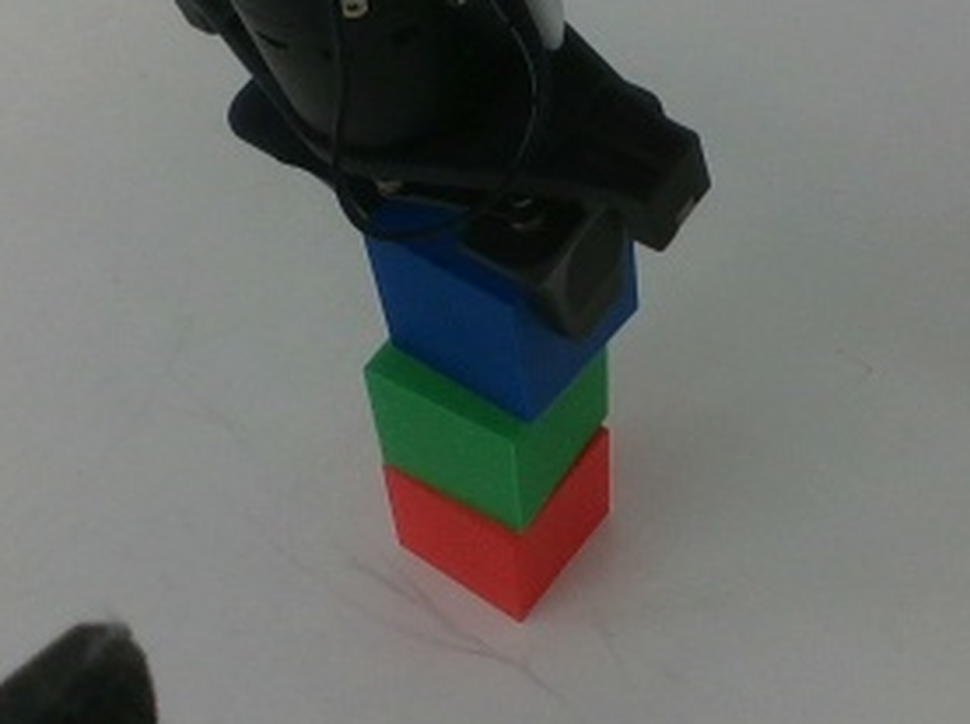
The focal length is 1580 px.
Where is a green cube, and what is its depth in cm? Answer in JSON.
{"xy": [495, 456], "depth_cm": 43.4}
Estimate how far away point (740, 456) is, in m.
0.538
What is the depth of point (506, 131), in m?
0.327
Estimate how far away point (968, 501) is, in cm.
52.7
